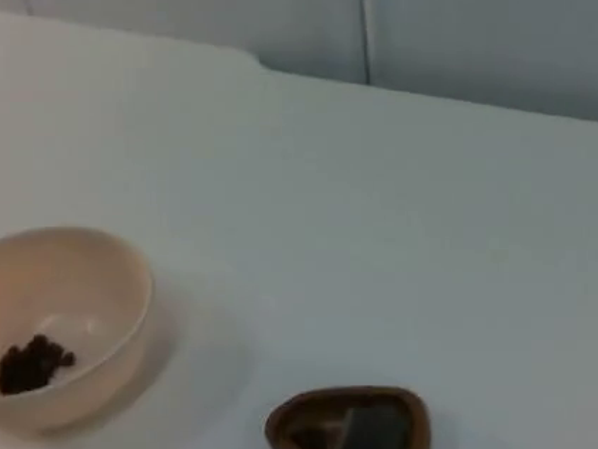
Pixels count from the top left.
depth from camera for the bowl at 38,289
Approx. 596 millimetres
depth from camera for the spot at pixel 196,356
Approx. 576 millimetres
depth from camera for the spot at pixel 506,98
Approx. 792 millimetres
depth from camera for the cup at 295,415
Approx. 514 millimetres
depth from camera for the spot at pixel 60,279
Approx. 596 millimetres
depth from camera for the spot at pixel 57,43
Approx. 935 millimetres
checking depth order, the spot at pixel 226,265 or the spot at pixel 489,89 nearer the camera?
The spot at pixel 226,265
